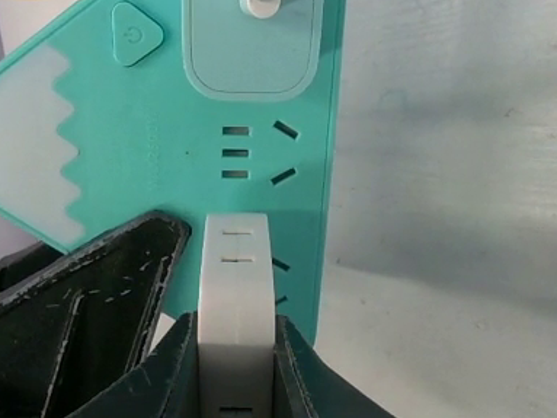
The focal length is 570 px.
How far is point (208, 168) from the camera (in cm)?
15.9
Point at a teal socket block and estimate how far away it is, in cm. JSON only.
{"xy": [71, 142], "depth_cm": 15.7}
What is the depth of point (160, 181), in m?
0.16
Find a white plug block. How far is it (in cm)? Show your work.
Position in the image: (236, 280)
Edge pixels: (199, 353), (272, 353)
Span in pixels = 272 - 199 = 73 px
Real span ≈ 1.5 cm
Depth = focal length × real span / span in pixels = 570 × 1.5 / 73 = 11.7 cm
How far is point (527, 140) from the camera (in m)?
0.17
